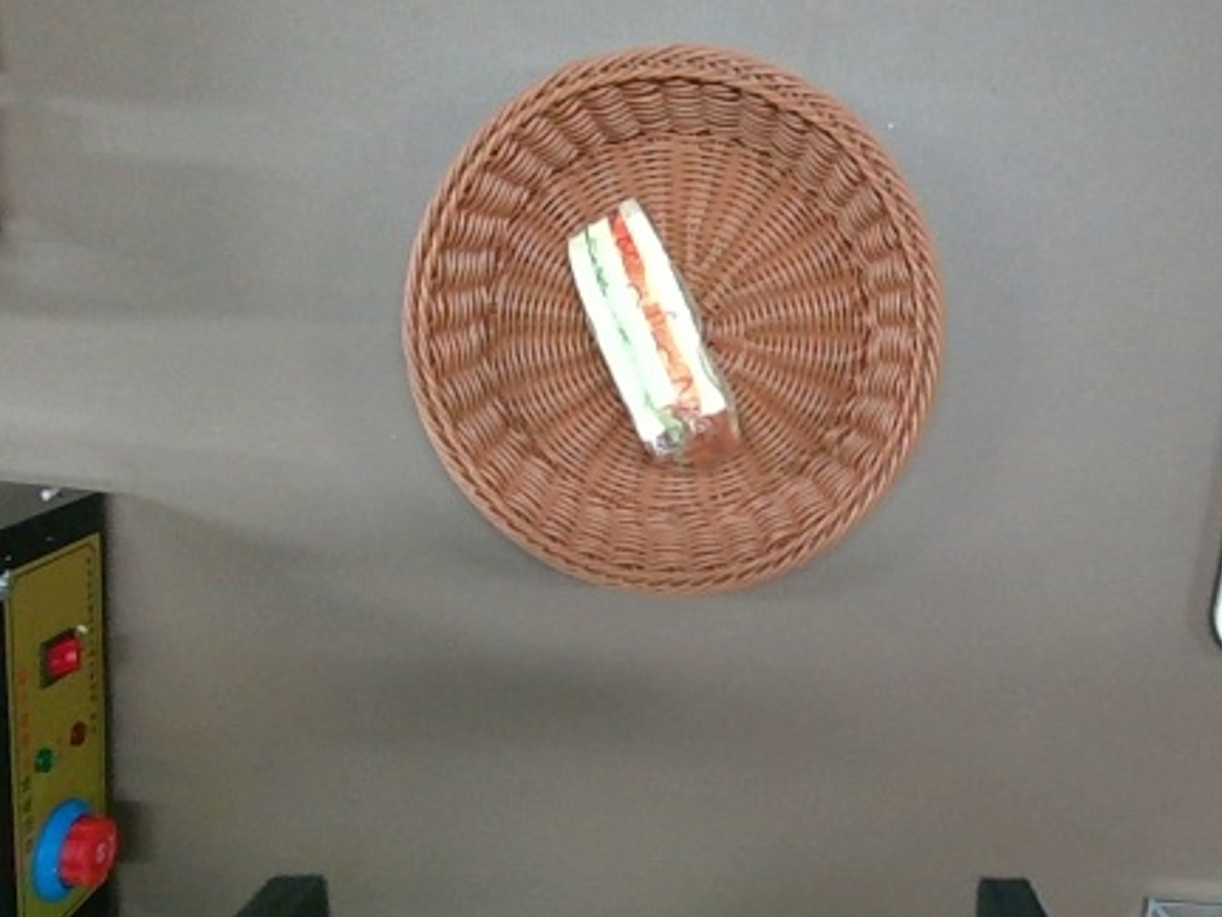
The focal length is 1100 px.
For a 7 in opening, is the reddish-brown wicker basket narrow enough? no
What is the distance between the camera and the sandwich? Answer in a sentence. In this image, the depth of the sandwich is roughly 21.9 in.
